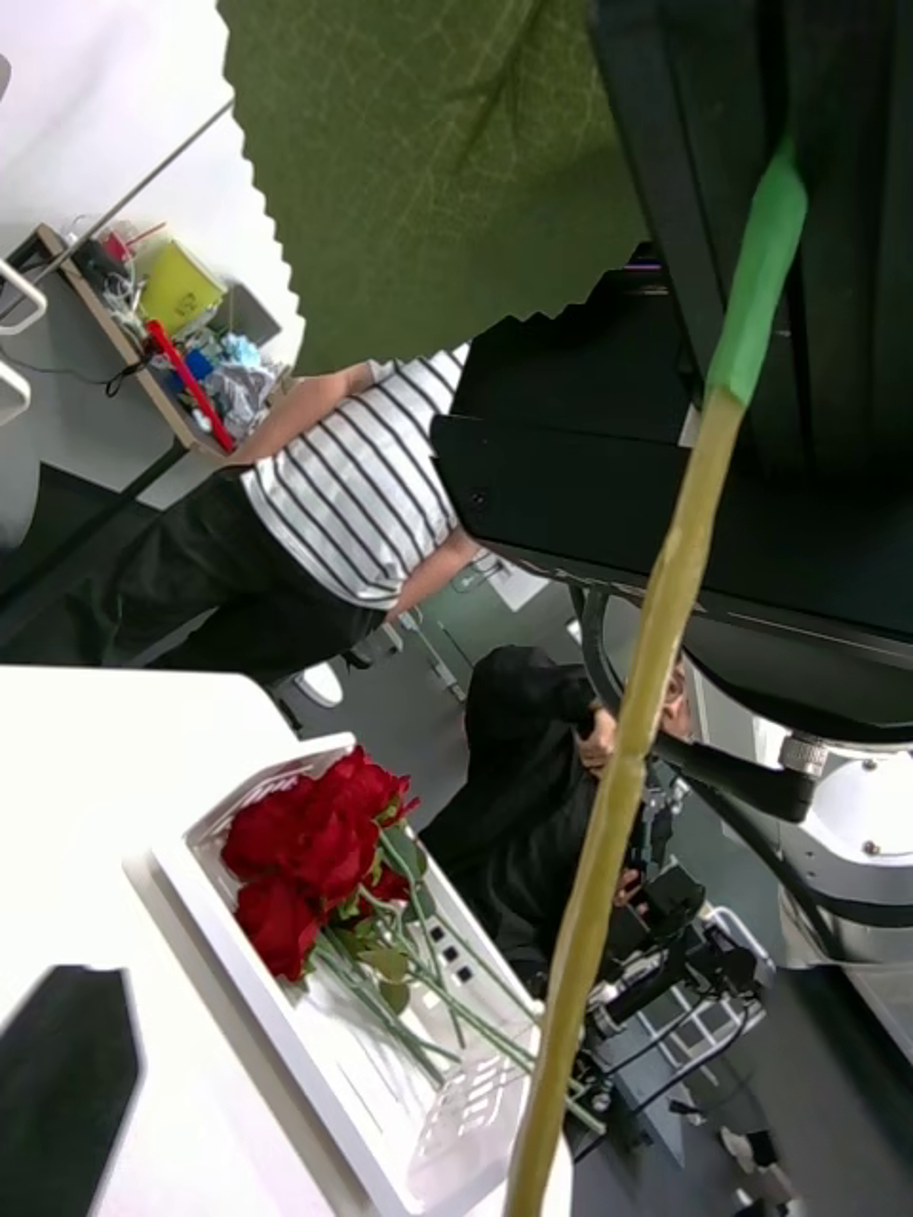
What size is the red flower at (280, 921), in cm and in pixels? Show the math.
Actual span ≈ 7.6 cm
Endpoints: (254, 881), (304, 958)
Span in the image = √((304 - 254)² + (958 - 881)²) = 92 px
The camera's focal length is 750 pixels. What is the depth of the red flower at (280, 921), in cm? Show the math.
Distance from the camera = focal length × actual span / span in the image = 750 × 7.6 / 92 = 62.0 cm
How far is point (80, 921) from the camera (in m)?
0.505
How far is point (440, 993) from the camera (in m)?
0.697
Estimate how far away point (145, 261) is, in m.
2.218
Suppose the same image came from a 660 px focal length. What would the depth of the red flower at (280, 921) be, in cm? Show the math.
Distance from the camera = focal length × actual span / span in the image = 660 × 7.6 / 92 = 54.5 cm
